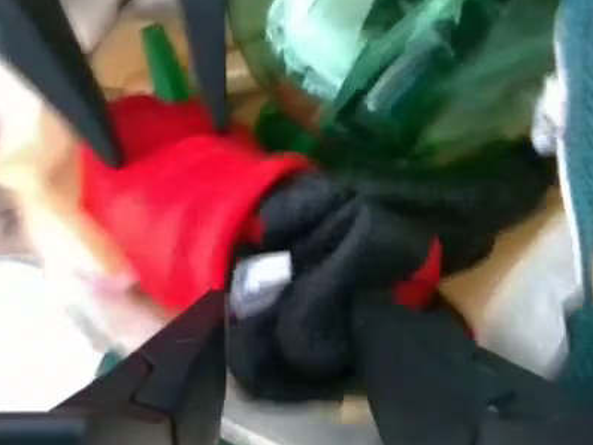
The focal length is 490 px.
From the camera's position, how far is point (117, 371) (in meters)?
0.066

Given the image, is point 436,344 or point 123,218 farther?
point 123,218

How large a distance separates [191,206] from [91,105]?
0.115ft

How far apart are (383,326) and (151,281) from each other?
5.7cm

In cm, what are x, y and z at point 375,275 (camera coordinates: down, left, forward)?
(1.1, -1.6, 10.0)

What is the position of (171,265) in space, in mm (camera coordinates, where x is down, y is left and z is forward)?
(10, 29, 109)

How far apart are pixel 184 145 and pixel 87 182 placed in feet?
0.105

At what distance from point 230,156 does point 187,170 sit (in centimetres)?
1.1

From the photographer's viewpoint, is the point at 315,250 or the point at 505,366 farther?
the point at 315,250

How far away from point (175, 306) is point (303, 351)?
0.109ft

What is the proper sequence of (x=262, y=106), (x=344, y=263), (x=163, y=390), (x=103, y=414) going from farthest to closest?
(x=262, y=106) → (x=344, y=263) → (x=163, y=390) → (x=103, y=414)

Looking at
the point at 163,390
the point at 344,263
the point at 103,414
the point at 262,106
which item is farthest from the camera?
the point at 262,106

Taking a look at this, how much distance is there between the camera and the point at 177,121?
4.68 inches

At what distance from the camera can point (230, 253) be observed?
10.6 centimetres

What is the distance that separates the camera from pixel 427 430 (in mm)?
74

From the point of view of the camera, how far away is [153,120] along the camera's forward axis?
11.9cm

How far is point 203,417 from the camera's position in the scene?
7.6 centimetres

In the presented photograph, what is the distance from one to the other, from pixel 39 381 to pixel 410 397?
0.281m

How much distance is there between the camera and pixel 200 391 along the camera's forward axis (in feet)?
0.238

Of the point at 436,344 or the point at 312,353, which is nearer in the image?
the point at 436,344

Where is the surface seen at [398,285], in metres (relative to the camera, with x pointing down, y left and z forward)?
(0.013, -0.021, 0.103)

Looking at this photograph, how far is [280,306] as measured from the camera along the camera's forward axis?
104 mm

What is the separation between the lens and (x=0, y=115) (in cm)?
12.4
